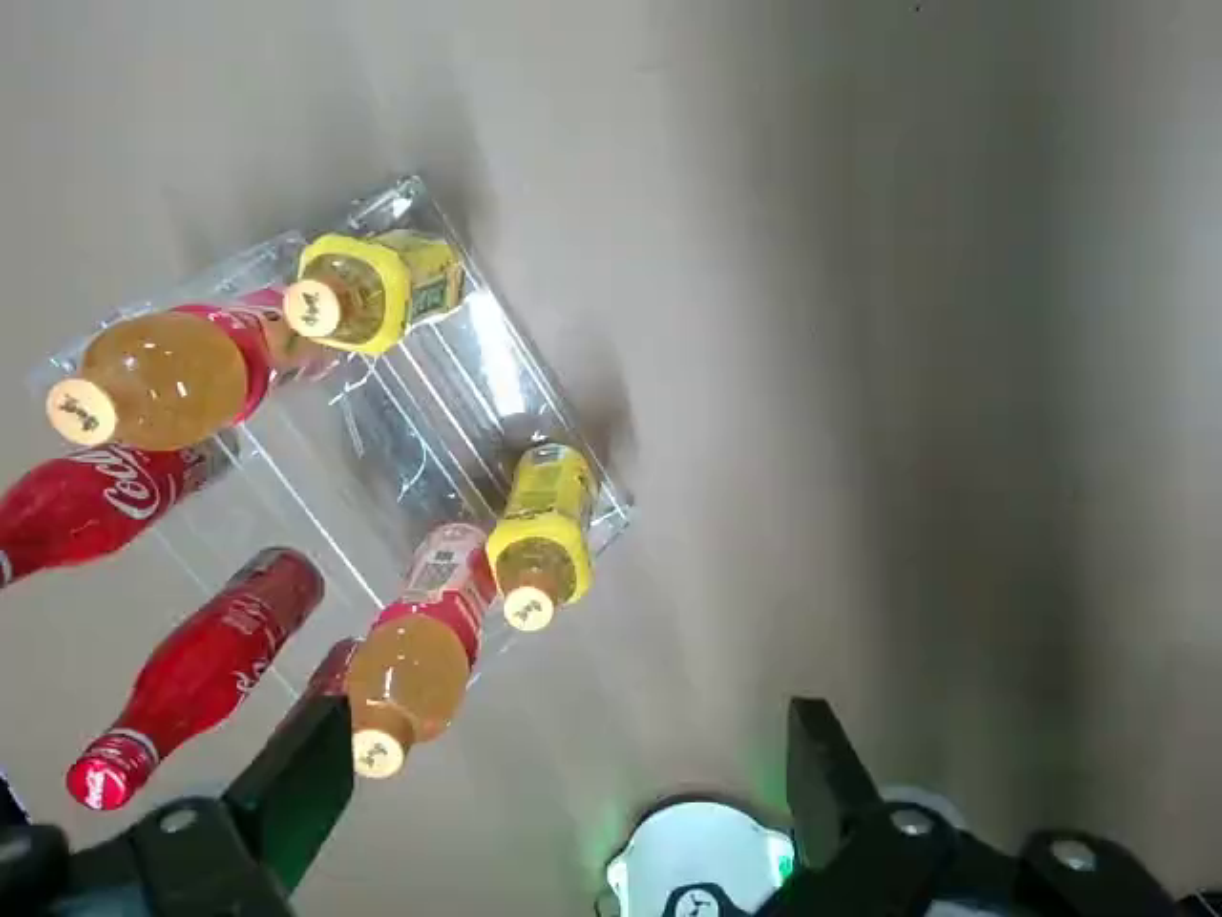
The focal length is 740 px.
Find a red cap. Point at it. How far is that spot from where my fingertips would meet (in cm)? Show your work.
Where the fingertips would meet: pixel (575, 710), depth ≈ 15.6 cm
Red cap: pixel (117, 763), depth ≈ 31.7 cm
Ahead = object depth - fingertip depth = 31.7 - 15.6 = 16.1 cm
Right of the fingertips ≈ -20.7 cm
Down from the fingertips ≈ 7.6 cm
Total distance = √(ahead² + right² + down²) = √(16.1² + (-20.7)² + 7.6²) = 27.3 cm
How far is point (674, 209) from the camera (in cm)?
55.0
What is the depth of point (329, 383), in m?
0.60
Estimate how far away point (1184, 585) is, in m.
0.64
